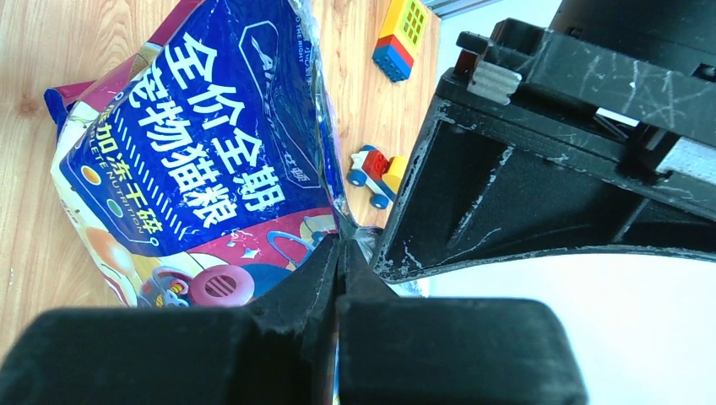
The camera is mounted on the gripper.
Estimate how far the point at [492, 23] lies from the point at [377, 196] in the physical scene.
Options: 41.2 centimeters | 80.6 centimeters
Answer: 41.2 centimeters
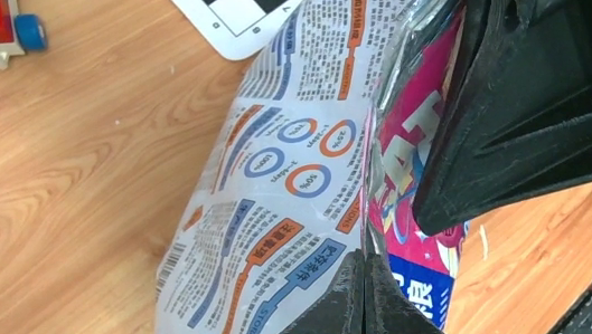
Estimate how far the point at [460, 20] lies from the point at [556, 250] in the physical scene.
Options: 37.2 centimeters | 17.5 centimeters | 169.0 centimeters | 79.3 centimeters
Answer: 37.2 centimeters
